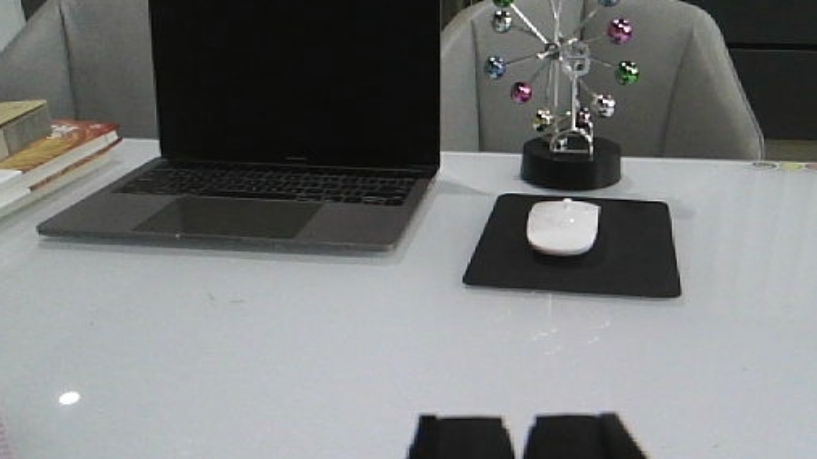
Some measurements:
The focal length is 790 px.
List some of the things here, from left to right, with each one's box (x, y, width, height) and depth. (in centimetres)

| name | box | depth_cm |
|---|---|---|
| black mouse pad | [462, 193, 220, 105] | 64.3 |
| pink round object | [511, 82, 22, 23] | 83.4 |
| white computer mouse | [527, 198, 72, 58] | 64.1 |
| pink round object | [608, 18, 25, 27] | 73.3 |

